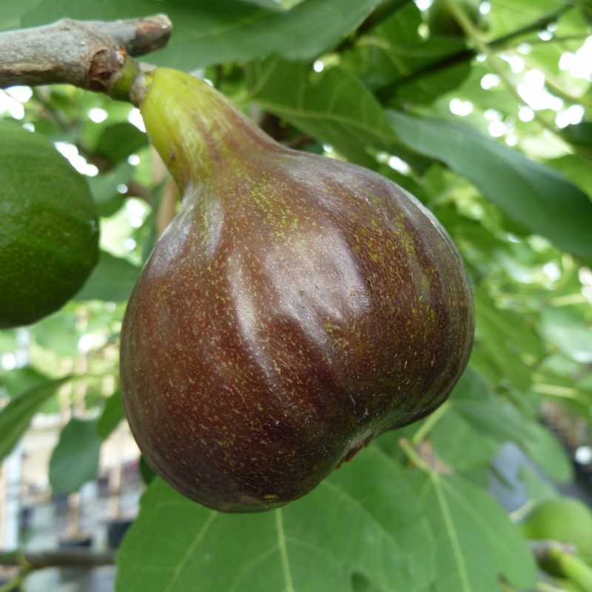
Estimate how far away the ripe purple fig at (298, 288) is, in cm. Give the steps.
Opposite edges: (207, 82), (210, 508)
Actual size ≈ 5.5 cm
Size in the image = √((210 - 207)² + (508 - 82)²) = 426 px
Focal length ≈ 660 px
Depth = focal length · actual size / size in the image = 660 · 5.5 / 426 = 8.5 cm
